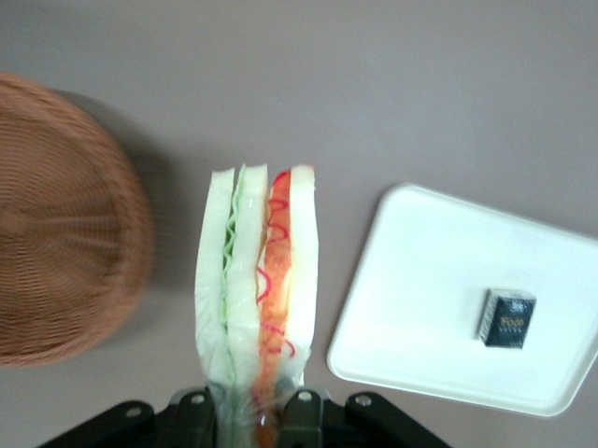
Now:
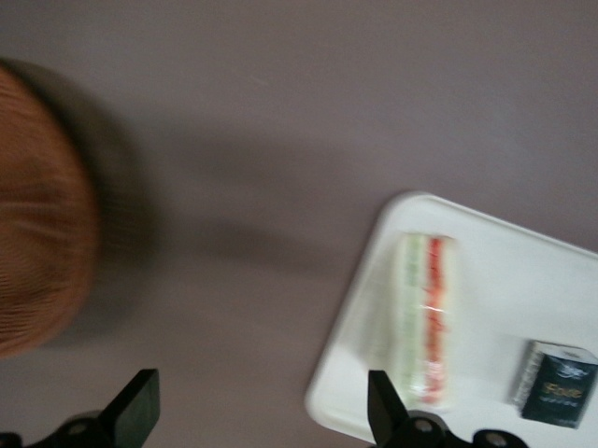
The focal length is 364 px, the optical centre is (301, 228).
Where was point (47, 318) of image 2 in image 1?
[104, 318]
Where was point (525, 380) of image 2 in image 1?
[486, 318]
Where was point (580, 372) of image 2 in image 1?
[523, 306]
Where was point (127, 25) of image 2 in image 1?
[163, 58]
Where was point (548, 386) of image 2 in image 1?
[503, 320]
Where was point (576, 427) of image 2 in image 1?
[521, 347]
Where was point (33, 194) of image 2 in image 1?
[78, 209]
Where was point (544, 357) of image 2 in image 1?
[498, 299]
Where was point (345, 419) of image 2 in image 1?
[357, 371]
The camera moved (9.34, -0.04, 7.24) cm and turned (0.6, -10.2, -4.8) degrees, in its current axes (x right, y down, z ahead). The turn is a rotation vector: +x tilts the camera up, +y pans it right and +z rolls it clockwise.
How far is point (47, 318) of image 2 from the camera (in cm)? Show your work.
Match in image 1: (104, 318)
Lens distortion: small
Corrected for the turn = (104, 318) rotated by (-0.6, 10.2, 4.8) degrees = (174, 302)
Disparity in x = 174 − 47 = 127 px
Pixels from centre = 174 − 301 = -127 px
Depth = (focal length × move right − pixels from centre × move ahead) ÷ disparity = (364 × 9.34 − (-127) × 7.24) ÷ 127 = (3399.76 − (-919.48)) ÷ 127 = 4319.24 ÷ 127 = 34.0 cm
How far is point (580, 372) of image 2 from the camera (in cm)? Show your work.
Match in image 1: (523, 306)
Lens distortion: small
Corrected for the turn = (523, 306) rotated by (-0.6, 10.2, 4.8) degrees = (616, 345)
Disparity in x = 616 − 580 = 36 px
Pixels from centre = 616 − 301 = 315 px
Depth = (focal length × move right − pixels from centre × move ahead) ÷ disparity = (364 × 9.34 − 315 × 7.24) ÷ 36 = (3399.76 − 2280.6) ÷ 36 = 1119.16 ÷ 36 = 31.1 cm
